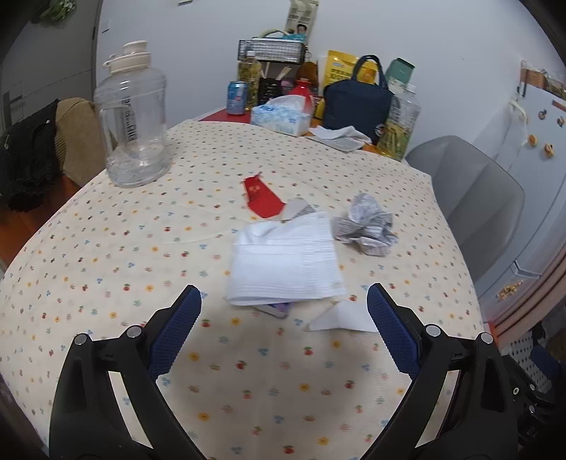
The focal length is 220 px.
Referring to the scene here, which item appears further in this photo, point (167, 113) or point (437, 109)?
point (167, 113)

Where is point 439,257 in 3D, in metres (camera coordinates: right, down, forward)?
(0.236, 0.046, 0.264)

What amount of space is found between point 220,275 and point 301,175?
23.4cm

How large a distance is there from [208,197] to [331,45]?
0.88 m

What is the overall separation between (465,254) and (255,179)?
61.6cm

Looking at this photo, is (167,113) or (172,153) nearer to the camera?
(172,153)

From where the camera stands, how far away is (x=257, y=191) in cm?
29.0

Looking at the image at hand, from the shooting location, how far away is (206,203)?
0.27m

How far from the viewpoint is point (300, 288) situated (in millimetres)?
158

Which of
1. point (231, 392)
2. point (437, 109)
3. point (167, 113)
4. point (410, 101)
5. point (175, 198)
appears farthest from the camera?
point (167, 113)

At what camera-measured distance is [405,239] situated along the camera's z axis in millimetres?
282

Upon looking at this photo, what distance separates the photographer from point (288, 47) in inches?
23.93

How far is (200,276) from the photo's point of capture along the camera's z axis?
0.19 m

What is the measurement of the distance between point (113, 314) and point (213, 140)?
1.325ft

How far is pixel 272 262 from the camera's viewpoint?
0.17 m

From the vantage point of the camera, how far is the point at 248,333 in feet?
0.53

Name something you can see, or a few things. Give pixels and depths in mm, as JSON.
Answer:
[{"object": "bench", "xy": [106, 255], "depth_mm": 183}, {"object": "folded paper", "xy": [285, 262], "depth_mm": 174}]

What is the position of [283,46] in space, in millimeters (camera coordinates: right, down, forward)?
(2, -672, 610)
